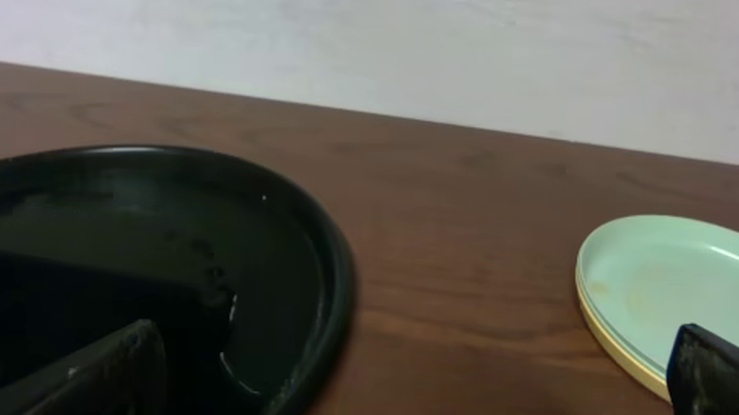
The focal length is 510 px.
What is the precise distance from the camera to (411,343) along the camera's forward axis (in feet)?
1.062

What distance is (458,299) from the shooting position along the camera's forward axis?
35.7 cm

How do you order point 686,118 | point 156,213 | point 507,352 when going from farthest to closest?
point 686,118, point 156,213, point 507,352

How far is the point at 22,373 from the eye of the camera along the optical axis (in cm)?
29.7

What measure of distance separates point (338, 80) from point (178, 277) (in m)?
0.330

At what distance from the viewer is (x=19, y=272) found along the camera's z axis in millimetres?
362

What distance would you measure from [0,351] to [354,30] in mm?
430

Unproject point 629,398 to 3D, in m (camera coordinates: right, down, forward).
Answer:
(0.153, 0.112, 0.293)

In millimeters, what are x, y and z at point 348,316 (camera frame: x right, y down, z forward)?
(-13, 69, 330)

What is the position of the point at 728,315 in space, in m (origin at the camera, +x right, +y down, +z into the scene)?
(0.252, 0.076, 0.341)

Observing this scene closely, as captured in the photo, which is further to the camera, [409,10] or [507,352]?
[409,10]

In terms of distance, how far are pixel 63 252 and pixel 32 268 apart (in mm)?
22

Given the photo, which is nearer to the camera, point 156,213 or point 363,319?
point 363,319

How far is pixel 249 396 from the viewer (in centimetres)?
28.7

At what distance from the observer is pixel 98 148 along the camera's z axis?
1.529 feet

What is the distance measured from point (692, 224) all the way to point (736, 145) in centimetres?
22.3

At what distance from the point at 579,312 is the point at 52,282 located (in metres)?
0.357

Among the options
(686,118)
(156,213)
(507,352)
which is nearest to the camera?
(507,352)

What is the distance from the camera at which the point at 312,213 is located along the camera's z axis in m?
0.406

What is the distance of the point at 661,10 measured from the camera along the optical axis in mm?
485

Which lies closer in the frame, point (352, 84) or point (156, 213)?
point (156, 213)

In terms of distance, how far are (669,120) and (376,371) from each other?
0.452 m

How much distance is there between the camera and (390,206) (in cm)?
45.1
